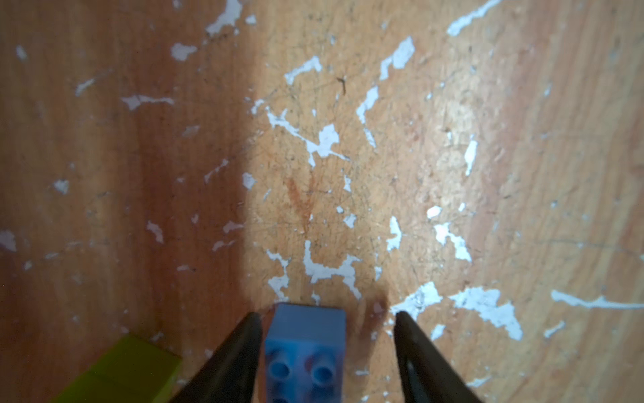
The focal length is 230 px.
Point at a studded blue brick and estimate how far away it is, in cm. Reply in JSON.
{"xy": [305, 343], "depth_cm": 8.7}
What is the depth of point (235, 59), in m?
0.085
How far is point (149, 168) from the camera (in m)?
0.095
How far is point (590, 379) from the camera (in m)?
0.107
